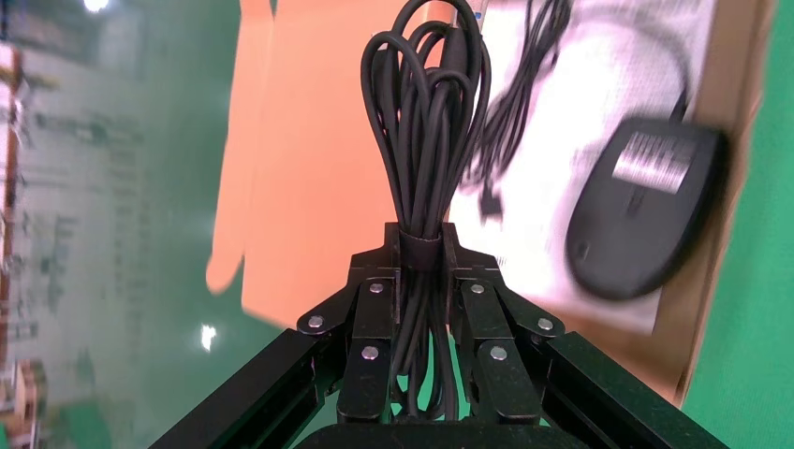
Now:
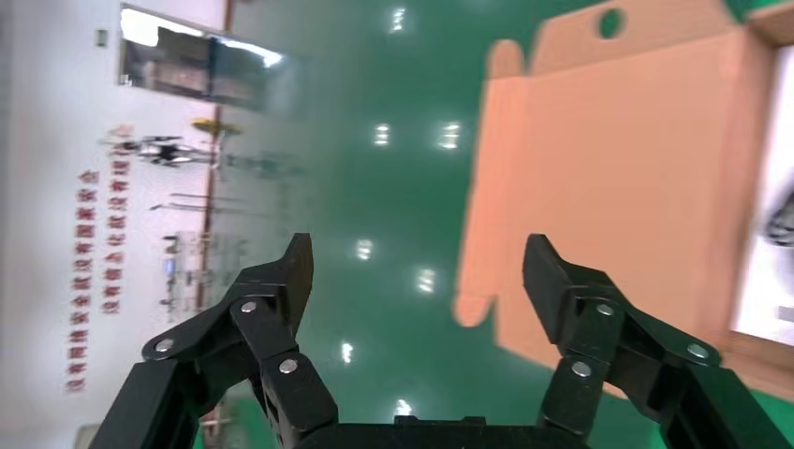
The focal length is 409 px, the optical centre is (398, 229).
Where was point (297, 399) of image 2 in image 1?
on the gripper
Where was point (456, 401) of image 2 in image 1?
hidden
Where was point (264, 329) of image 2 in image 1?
on the gripper
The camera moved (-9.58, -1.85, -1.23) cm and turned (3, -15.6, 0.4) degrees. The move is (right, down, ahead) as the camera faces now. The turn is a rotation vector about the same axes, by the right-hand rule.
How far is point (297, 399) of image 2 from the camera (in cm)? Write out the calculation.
In image 1: it moves with the camera, so can't triangulate
Estimated depth: about 8.1 cm
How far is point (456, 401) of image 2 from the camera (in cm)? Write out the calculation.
In image 1: hidden, so can't triangulate
Estimated depth: about 48.9 cm
